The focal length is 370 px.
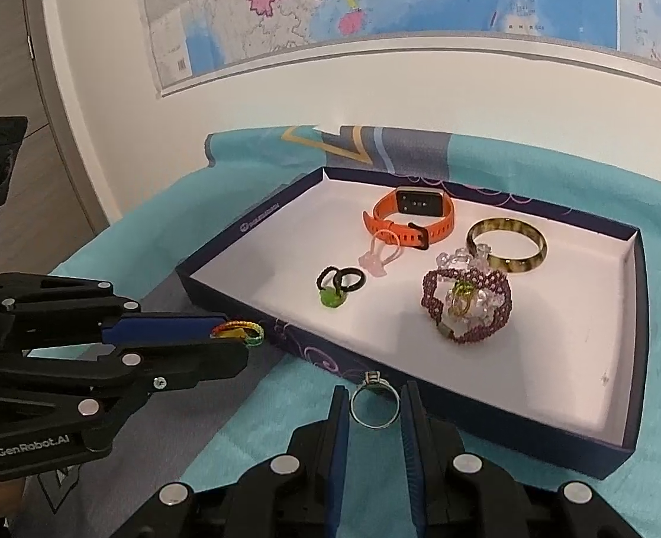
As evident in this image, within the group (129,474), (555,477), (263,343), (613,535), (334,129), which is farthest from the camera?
(334,129)

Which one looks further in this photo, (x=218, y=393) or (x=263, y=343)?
(x=263, y=343)

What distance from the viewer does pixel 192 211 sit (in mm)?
426

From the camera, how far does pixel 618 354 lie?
15.5 centimetres

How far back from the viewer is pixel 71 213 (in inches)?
44.96

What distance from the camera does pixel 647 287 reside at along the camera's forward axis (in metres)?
0.151

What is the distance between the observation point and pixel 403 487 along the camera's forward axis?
13.4 centimetres

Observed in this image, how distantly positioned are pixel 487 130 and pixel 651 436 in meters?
0.312

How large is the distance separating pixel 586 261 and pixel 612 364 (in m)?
0.096

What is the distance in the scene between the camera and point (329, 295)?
23.2cm

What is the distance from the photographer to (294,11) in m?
0.377

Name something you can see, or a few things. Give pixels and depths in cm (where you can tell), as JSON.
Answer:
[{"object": "tray wall", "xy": [519, 436], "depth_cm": 12.4}, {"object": "thin silver ring", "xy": [374, 407]}]

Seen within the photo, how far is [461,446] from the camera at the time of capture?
8.2 centimetres

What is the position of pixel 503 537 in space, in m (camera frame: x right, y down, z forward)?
(0.031, 0.048, 0.047)

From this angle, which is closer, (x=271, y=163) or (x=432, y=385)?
(x=432, y=385)

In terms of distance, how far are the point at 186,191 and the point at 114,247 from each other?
0.460ft

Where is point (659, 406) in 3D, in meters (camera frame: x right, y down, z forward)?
(0.172, 0.068, 0.121)

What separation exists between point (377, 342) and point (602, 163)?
0.273 m
